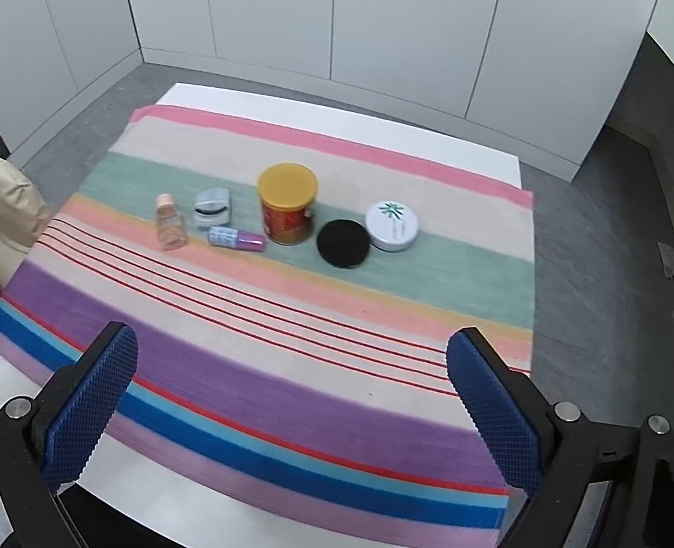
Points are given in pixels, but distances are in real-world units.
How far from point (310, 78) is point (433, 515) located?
1288 mm

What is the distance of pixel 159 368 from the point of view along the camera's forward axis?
31.0 cm

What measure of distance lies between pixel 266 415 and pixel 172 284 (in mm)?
157

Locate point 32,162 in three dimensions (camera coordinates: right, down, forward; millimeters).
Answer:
(-1098, -370, 1021)

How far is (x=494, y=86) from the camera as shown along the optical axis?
38.77 inches

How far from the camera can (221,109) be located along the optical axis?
0.494m

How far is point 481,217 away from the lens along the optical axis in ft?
1.396

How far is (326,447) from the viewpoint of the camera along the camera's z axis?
0.958 ft

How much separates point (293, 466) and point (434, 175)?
0.358 metres

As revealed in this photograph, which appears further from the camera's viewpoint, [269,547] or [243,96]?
[243,96]

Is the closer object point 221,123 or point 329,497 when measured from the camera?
point 329,497

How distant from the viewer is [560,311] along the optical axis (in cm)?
89.7

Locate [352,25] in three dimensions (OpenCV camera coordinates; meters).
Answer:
(0.068, -0.738, 0.979)

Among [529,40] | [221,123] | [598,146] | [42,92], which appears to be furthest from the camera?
[598,146]

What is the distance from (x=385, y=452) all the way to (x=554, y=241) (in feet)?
3.168

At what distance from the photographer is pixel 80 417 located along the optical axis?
69mm

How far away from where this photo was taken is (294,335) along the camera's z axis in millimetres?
340
